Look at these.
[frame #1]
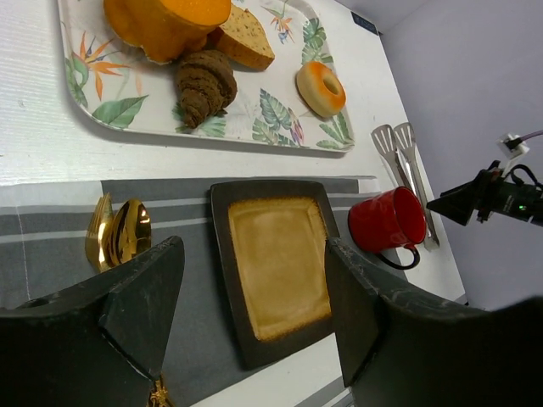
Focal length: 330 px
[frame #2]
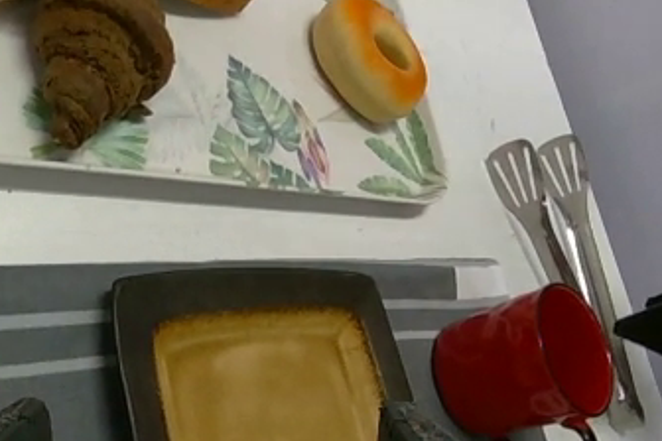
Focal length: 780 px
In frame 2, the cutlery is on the right.
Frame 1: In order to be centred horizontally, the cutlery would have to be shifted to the left.
